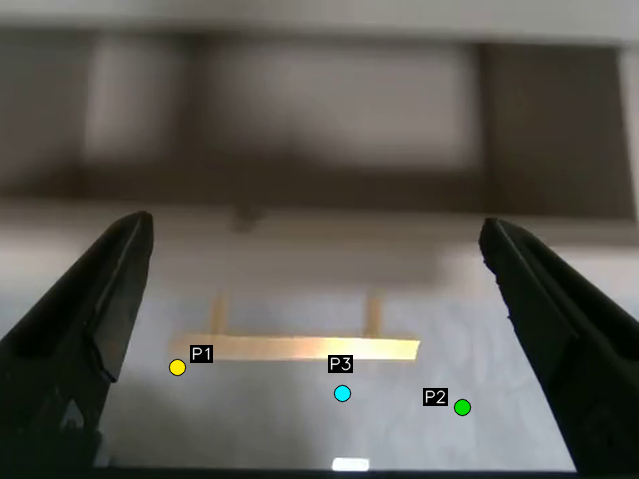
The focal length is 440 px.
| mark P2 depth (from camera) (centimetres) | 68.5 |
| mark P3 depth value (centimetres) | 66.7 |
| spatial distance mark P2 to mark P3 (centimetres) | 18.7 |
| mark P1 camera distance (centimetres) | 64.2 |
